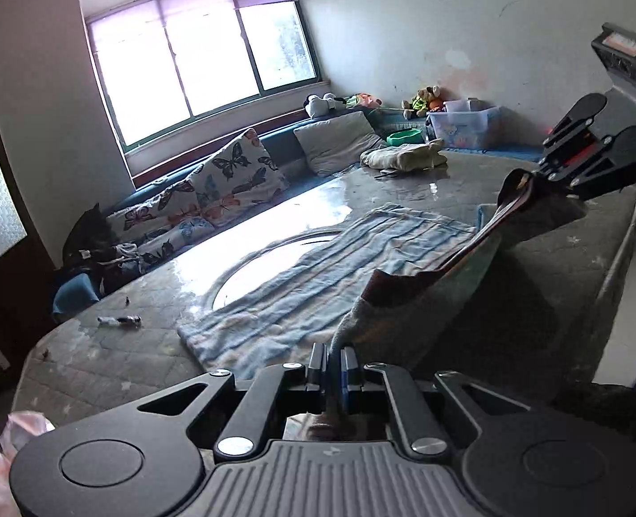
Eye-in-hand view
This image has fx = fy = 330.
### Using depth, how far is the table located at [108, 353] from pixel [97, 292]?
1.19 m.

### Can you estimate how far pixel [283, 85] is from pixel [141, 53]?
1.47 m.

### Which is at a greater distance from the camera, the table located at [108, 353] or pixel [247, 195]?
Pixel [247, 195].

### What's the z-distance of pixel [97, 292] from the camera?
1.38 m.

### Which is farther away in this picture, pixel [122, 86] or pixel [478, 294]?
Pixel [122, 86].

### Depth ordering question: pixel [141, 53] in front of pixel [283, 85] relative to the camera?
Yes.

### If you measured straight from pixel [247, 195] to pixel [478, 294] with a ruler, what would you get?
1.90 m.

### How distant is pixel [215, 133] from pixel [122, 86]?
1.04 m.

